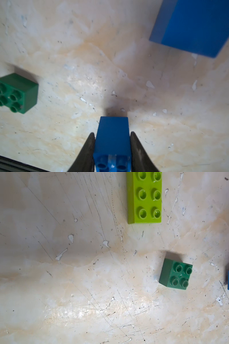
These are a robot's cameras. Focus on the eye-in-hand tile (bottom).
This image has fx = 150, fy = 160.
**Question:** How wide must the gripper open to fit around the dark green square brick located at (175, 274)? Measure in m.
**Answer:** 0.04

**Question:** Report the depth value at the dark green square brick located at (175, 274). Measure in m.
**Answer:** 0.19

